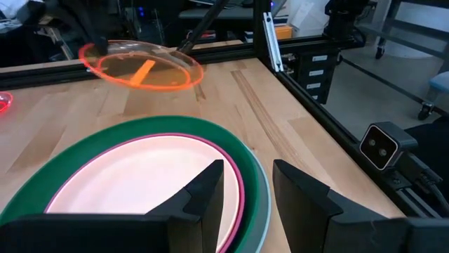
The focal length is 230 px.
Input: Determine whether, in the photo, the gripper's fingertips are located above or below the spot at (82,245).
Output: The gripper's fingertips appear above the spot at (82,245) in the photo.
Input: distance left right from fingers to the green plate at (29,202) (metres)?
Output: 0.214 metres to the left, roughly.
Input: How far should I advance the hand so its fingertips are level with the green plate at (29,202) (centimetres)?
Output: The green plate at (29,202) is 9.4 centimetres ahead.
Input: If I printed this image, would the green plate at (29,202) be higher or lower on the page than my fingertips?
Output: In the image, the green plate at (29,202) appears lower than the fingertips.
